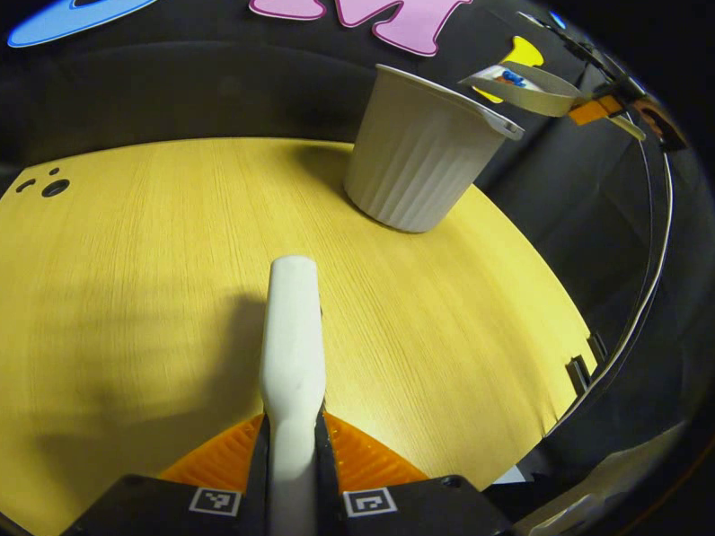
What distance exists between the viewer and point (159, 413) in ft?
0.49

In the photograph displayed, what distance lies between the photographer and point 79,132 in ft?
0.82

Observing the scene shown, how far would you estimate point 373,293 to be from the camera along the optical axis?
0.32 m

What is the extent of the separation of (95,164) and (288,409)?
50.8 centimetres

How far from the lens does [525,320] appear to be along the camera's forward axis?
1.324 ft

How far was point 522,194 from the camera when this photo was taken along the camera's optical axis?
83.0cm

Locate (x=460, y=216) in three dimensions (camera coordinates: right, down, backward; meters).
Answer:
(0.206, -0.114, -0.536)

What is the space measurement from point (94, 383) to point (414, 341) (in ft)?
1.01

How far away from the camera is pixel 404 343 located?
0.29 meters

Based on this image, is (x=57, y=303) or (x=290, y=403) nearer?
(x=290, y=403)

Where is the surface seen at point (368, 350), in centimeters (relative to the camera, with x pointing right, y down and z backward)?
(1.3, 8.9, -26.5)

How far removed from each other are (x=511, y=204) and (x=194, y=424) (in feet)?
3.43

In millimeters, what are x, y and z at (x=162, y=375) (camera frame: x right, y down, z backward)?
(-149, 96, -171)

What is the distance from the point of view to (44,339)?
0.427 feet

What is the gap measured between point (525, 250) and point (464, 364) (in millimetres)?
406

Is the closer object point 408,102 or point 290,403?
point 290,403

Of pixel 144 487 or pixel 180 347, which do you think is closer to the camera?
pixel 144 487

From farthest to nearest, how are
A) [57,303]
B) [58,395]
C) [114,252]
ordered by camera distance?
[114,252] > [57,303] > [58,395]

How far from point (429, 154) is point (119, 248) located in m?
0.37

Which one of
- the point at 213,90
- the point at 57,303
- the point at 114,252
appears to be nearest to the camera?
the point at 57,303

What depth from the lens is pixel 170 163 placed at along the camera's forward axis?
35.1cm

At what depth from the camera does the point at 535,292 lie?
473mm

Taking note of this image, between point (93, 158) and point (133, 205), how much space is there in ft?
0.68
